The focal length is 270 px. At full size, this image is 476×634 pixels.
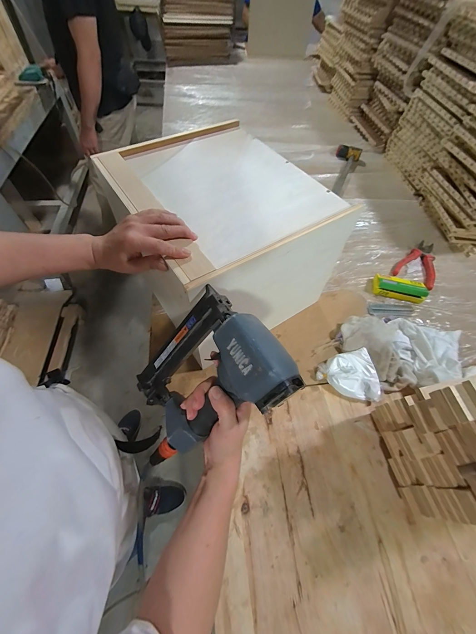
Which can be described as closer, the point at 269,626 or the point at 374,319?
the point at 269,626

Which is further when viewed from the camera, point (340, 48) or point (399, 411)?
point (340, 48)

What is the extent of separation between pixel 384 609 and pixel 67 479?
48.3cm

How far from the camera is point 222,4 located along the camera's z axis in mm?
1440

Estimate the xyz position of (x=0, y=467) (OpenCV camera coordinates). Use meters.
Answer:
(-0.179, 0.113, 0.200)

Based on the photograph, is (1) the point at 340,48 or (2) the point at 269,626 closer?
(2) the point at 269,626

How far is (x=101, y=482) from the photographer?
256 millimetres

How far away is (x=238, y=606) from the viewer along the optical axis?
382 millimetres

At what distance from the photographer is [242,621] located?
0.373 metres

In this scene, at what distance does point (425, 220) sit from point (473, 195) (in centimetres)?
16.3

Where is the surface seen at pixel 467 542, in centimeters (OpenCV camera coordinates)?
(35.9, 35.4, 41.7)

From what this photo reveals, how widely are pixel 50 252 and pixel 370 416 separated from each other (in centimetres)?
61.4

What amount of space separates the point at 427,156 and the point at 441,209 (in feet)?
0.793

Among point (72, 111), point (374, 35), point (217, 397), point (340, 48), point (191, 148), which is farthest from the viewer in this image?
point (72, 111)

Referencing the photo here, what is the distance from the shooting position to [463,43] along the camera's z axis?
775 mm

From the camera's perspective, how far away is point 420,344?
596mm

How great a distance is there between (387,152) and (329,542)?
1.306 m

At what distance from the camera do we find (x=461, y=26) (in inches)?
29.90

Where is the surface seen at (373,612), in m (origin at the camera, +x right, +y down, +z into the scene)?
(0.194, 0.425, 0.381)

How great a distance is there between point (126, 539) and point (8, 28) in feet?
7.720

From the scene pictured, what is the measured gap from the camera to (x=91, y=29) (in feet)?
3.283

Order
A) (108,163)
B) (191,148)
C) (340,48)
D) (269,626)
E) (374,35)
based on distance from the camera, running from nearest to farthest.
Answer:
(269,626), (108,163), (191,148), (374,35), (340,48)

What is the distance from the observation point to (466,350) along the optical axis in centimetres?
61.2
